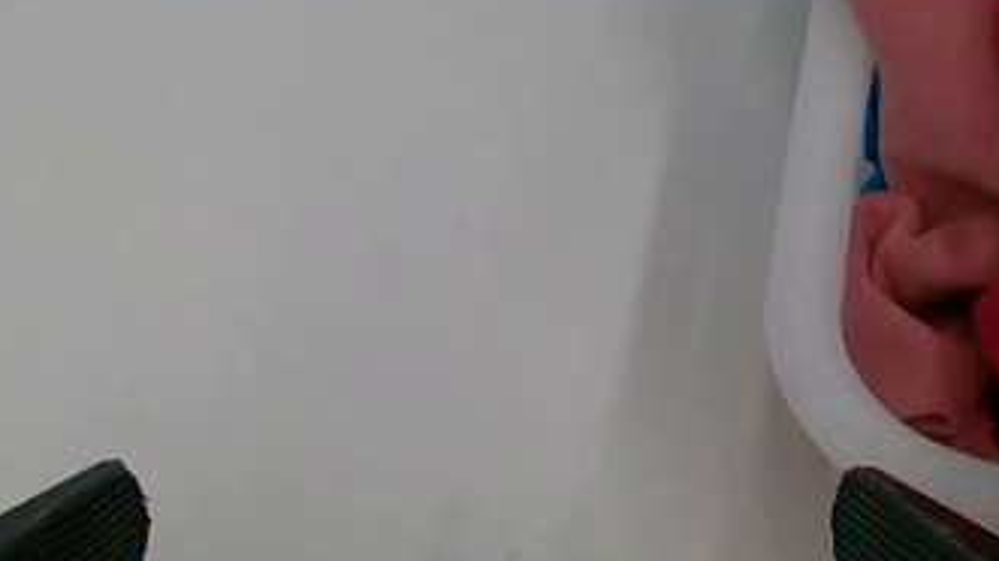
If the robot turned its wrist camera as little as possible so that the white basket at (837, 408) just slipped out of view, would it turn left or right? left
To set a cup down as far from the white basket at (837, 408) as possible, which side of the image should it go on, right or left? left
